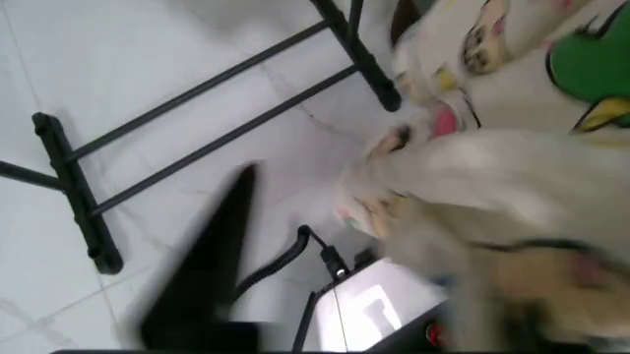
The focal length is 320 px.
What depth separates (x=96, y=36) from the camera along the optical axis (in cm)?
79.1

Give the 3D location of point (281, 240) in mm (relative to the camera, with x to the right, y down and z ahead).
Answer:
(-68, 131, 680)

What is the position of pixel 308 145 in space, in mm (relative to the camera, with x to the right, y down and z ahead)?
(-10, -76, 729)

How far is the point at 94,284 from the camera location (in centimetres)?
65.4

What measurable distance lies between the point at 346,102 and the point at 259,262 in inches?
16.09

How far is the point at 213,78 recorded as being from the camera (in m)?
0.758

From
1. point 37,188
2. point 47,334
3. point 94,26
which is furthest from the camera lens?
point 94,26

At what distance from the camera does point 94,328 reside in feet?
2.079

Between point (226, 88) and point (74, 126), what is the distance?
36.2 centimetres

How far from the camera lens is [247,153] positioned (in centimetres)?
72.2

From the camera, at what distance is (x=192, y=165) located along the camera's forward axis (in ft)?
2.347

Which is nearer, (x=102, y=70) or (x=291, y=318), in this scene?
(x=291, y=318)

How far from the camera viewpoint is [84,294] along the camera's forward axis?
2.130 ft

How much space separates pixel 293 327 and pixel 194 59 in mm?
657

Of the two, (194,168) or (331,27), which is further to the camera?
(331,27)

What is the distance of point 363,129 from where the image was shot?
739 mm

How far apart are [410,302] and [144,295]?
535mm

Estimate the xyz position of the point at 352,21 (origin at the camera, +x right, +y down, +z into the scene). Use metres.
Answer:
(0.086, -0.341, 0.690)

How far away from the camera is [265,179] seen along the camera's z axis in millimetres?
710

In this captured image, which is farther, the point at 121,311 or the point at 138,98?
the point at 138,98

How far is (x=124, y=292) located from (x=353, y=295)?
0.502m

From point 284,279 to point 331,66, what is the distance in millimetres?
504

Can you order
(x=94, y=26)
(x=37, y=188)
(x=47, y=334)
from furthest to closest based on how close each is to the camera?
(x=94, y=26)
(x=37, y=188)
(x=47, y=334)
